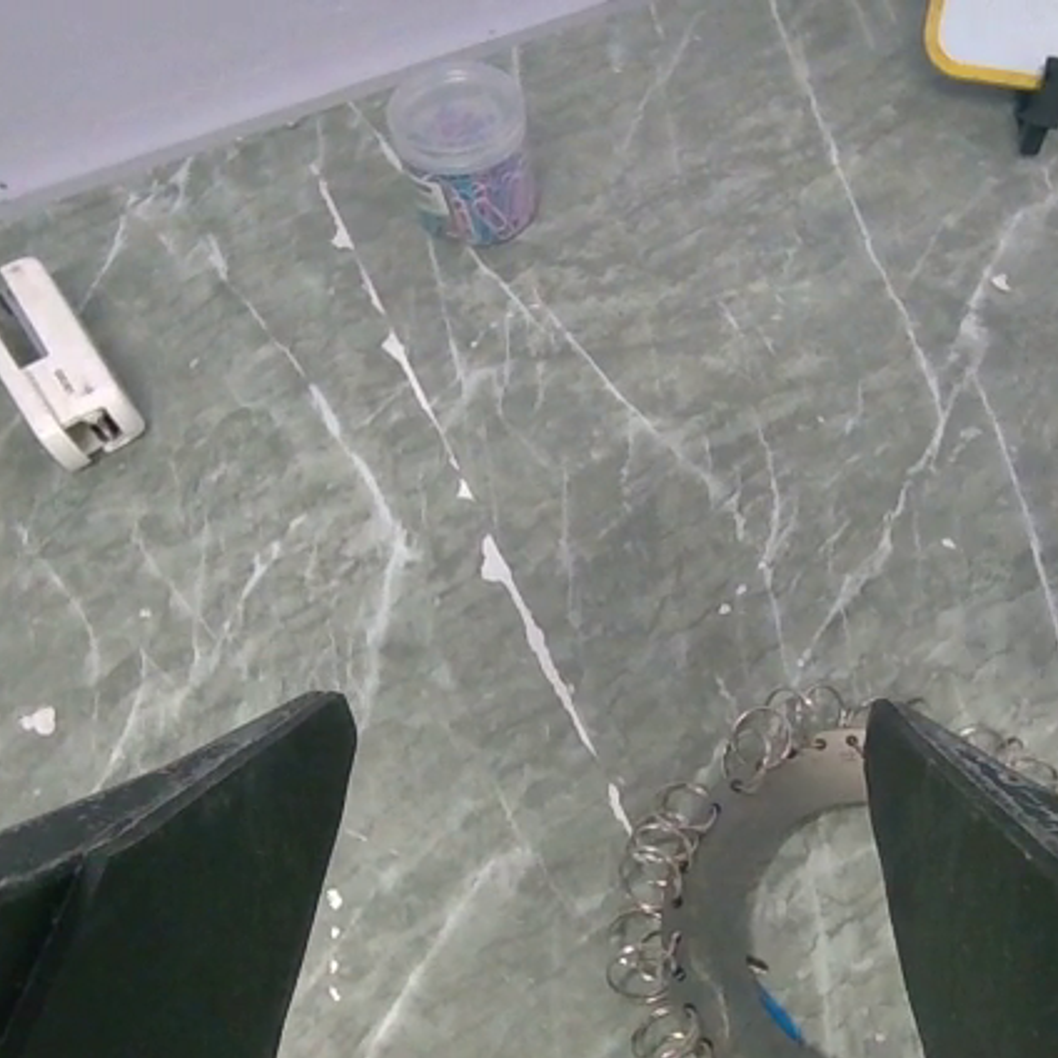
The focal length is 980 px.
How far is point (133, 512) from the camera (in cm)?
40.0
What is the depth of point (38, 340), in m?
0.41
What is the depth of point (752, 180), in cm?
47.2
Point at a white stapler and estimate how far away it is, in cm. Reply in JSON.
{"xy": [66, 393], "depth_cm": 39.3}
